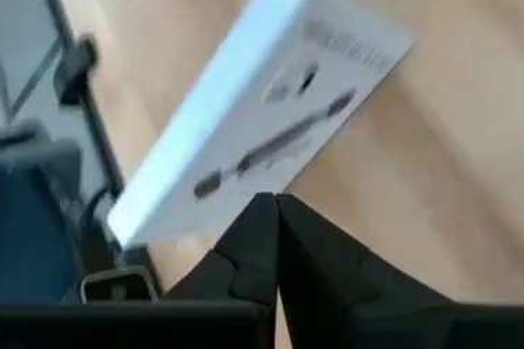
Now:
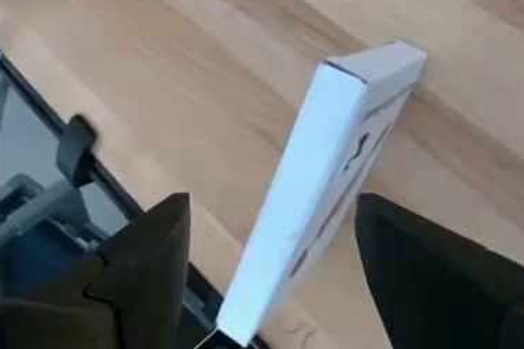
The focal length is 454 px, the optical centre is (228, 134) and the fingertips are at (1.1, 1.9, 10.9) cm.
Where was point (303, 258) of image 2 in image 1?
[214, 184]
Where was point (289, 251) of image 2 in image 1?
[193, 148]
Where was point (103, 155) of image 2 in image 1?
[96, 81]
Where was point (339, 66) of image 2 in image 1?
out of view
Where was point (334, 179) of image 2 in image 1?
[259, 90]
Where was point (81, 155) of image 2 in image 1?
[76, 73]
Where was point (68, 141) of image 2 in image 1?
[68, 56]
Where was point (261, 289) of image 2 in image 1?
[156, 183]
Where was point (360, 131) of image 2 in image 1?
[305, 55]
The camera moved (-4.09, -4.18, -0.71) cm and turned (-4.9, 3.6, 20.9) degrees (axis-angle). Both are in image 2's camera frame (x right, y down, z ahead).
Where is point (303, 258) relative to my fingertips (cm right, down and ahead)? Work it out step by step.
In image 1: (214, 184)
Lens distortion: small
With the camera's turn undone = (214, 184) rotated by (4.9, -3.6, -20.9) degrees = (198, 153)
Disparity in x = 198 - 303 = -105 px
Pixels from centre = 198 - 228 = -30 px
Depth = (focal length * move right - pixels from centre * move ahead) / disparity = (454 * (-4.09) - (-30) * (-0.71)) / (-105) = (-1856.86 - 21.3) / (-105) = -1878.16 / (-105) = 17.9 cm
Right of the camera = (x - centre x) * depth / focal length = (303 - 228) * 17.9 / 454 = 3.0 cm
Down from the camera = (y - centre y) * depth / focal length = (258 - 134) * 17.9 / 454 = 4.9 cm
Offset = (right, down, depth) - fingertips = (3.0, 4.9, 17.9) - (1.1, 1.9, 10.9) = (1.9, 3.0, 7.0) cm
Between the fingers? no
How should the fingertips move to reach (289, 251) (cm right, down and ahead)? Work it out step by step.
In image 1: (193, 148)
Lens distortion: small
With the camera's turn undone = (193, 148) rotated by (4.9, -3.6, -20.9) degrees = (165, 127)
Disparity in x = 165 - 289 = -124 px
Pixels from centre = 165 - 228 = -63 px
Depth = (focal length * move right - pixels from centre * move ahead) / disparity = (454 * (-4.09) - (-63) * (-0.71)) / (-124) = (-1856.86 - 44.73) / (-124) = -1901.59 / (-124) = 15.3 cm
Right of the camera = (x - centre x) * depth / focal length = (289 - 228) * 15.3 / 454 = 2.1 cm
Down from the camera = (y - centre y) * depth / focal length = (251 - 134) * 15.3 / 454 = 3.9 cm
Offset = (right, down, depth) - fingertips = (2.1, 3.9, 15.3) - (1.1, 1.9, 10.9) = (1.0, 2.0, 4.4) cm
Between the fingers? no
